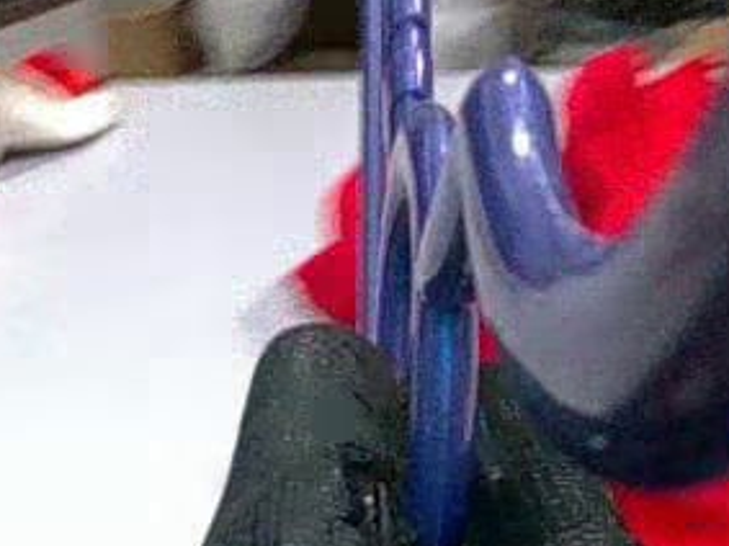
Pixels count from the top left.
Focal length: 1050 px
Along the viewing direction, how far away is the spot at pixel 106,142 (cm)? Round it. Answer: 80 cm.
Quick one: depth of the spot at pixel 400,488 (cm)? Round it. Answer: 7 cm.
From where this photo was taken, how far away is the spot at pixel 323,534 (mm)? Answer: 63 mm.
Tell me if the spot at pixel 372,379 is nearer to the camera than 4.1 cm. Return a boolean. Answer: False
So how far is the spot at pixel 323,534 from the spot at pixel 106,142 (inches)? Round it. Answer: 30 in.
